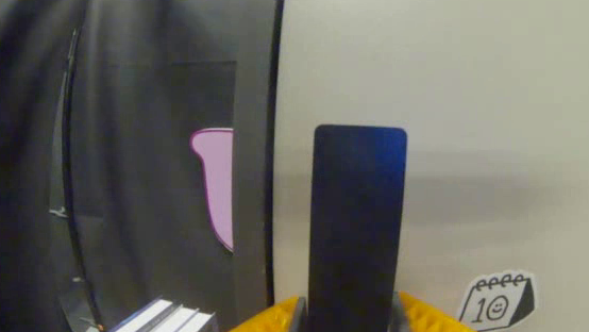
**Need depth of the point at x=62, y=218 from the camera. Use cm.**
Approx. 59.4 centimeters.

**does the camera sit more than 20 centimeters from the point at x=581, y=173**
No.

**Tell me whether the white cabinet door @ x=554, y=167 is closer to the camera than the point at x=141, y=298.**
Yes.

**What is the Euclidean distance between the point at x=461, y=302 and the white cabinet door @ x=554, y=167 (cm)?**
Approx. 8.5 centimeters.

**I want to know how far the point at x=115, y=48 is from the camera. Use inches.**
Approx. 22.9 inches.

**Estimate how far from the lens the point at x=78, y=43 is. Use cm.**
Approx. 56.7 centimeters.

